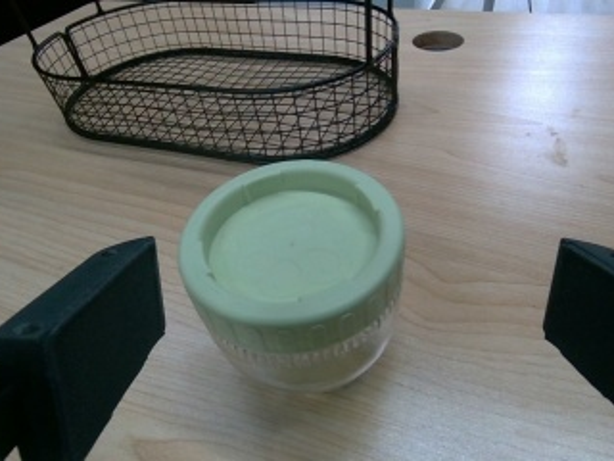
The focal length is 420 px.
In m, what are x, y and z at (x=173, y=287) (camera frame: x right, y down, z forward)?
(-0.073, 0.031, 0.229)

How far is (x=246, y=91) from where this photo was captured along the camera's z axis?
0.26 metres

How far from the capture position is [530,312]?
193 mm

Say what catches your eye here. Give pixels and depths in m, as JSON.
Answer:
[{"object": "jar", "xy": [294, 267], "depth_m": 0.146}]

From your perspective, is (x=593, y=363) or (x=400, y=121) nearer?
(x=593, y=363)

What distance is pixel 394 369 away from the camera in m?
0.18

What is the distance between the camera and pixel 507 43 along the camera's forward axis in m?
0.39

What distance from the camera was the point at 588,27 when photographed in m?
0.39

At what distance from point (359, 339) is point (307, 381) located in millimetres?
25

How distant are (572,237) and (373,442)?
0.15 metres

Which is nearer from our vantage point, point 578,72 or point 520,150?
point 520,150

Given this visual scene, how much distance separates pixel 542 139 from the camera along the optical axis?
0.28 meters

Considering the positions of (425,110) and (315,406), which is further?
(425,110)

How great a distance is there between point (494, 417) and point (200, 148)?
253 mm

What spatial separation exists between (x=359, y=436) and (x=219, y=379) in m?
0.07

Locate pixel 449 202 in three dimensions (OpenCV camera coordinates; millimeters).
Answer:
(86, -17, 250)

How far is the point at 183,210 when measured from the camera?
0.899 feet

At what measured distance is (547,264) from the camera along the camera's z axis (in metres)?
0.21
